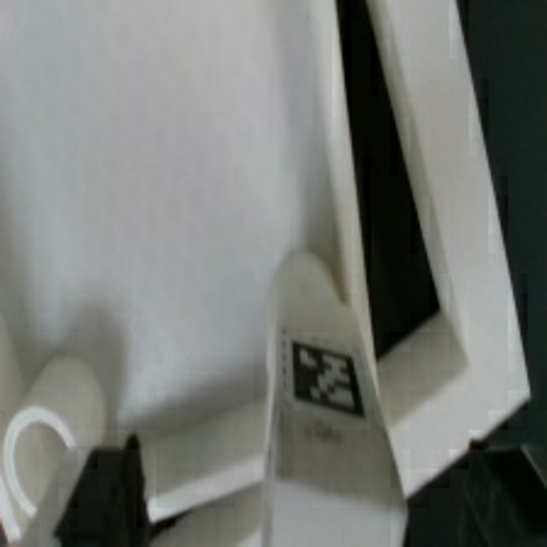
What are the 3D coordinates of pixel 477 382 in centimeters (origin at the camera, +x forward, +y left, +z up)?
(15.6, -8.1, -2.6)

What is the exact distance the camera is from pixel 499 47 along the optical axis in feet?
0.513

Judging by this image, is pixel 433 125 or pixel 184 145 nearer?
pixel 433 125

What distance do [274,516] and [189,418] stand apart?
0.354 ft

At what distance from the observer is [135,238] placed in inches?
6.68

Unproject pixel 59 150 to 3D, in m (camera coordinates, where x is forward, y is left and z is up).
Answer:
(0.162, 0.091, 0.028)

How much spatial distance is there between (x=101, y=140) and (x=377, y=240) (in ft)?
0.395

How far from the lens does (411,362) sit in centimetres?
17.1

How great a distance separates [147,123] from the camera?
0.525ft

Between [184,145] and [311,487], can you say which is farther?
[184,145]

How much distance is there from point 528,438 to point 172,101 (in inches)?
7.56

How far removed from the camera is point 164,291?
17.5 centimetres

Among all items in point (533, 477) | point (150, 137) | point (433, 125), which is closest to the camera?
point (533, 477)

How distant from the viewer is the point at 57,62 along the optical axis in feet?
0.508

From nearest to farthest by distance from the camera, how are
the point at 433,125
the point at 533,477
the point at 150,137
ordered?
the point at 533,477 → the point at 433,125 → the point at 150,137

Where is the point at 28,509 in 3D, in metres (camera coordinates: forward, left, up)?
(0.162, 0.105, -0.057)

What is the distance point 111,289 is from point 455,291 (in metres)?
0.145

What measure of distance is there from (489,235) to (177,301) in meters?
0.130

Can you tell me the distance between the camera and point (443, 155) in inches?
5.43

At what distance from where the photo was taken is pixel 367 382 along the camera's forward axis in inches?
4.65

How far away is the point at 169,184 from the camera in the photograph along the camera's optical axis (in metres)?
0.165

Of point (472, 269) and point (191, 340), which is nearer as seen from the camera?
point (472, 269)

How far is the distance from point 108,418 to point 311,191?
0.115 meters
